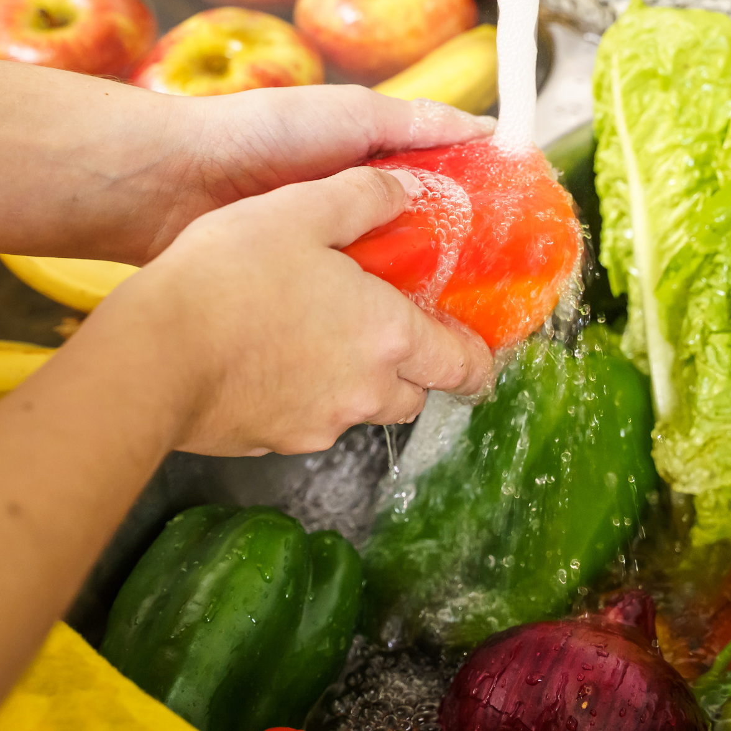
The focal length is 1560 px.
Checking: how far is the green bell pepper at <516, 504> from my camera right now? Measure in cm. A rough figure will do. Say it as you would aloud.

Fifty-eight centimetres.

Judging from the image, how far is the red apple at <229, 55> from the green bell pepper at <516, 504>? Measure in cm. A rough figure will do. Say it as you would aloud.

Twenty-six centimetres.

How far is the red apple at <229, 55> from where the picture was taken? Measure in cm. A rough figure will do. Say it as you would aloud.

Seventy-one centimetres.

